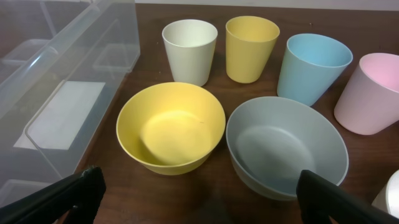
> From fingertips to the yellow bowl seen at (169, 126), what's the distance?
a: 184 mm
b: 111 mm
a: 184 mm
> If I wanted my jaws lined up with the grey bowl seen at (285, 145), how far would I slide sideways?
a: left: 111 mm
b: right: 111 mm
b: right: 111 mm
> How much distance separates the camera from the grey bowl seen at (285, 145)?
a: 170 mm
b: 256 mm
b: 256 mm
